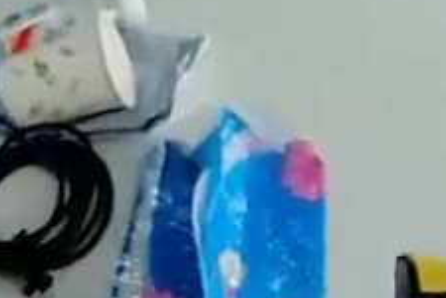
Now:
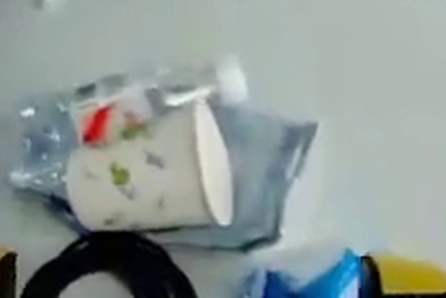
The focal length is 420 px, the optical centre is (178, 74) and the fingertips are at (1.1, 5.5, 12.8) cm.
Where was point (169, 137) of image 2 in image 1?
[80, 36]
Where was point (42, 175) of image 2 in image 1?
out of view
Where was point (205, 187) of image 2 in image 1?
[109, 72]
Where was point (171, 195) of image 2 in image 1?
[83, 79]
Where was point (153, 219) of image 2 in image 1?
[70, 104]
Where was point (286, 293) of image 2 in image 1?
[182, 158]
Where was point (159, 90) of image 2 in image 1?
[73, 11]
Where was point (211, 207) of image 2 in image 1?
[115, 88]
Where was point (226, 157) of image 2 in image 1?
[128, 56]
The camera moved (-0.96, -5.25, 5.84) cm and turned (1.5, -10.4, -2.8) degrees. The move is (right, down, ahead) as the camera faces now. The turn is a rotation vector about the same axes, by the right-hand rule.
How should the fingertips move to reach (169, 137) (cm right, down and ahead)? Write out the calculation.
In image 1: (80, 36)
Lens distortion: small
Corrected for the turn = (80, 36) rotated by (-1.5, 10.4, 2.8) degrees = (160, 45)
Shift in y = 45 - 137 = -92 px
Pixels from centre = 45 - 74 = -29 px
Depth = (focal length * move down - pixels from centre * move ahead) / shift = (420 * (-5.25) - (-29) * 5.84) / (-92) = (-2205 - (-169.36)) / (-92) = -2035.64 / (-92) = 22.1 cm
Right of the camera = (x - centre x) * depth / focal length = (169 - 178) * 22.1 / 420 = -0.5 cm
Down from the camera = (y - centre y) * depth / focal length = (137 - 74) * 22.1 / 420 = 3.3 cm
Offset = (right, down, depth) - fingertips = (-0.5, 3.3, 22.1) - (1.1, 5.5, 12.8) = (-1.6, -2.2, 9.3) cm
Between the fingers? no
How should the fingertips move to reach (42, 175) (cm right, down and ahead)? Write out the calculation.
In image 1: out of view, so can't triangulate
Depth by eye: about 27.8 cm
Right of the camera: about -9.6 cm
Down from the camera: about 7.1 cm
Offset = (right, down, depth) - fingertips = (-9.6, 7.1, 27.8) - (1.1, 5.5, 12.8) = (-10.7, 1.6, 15.0) cm
Between the fingers? no
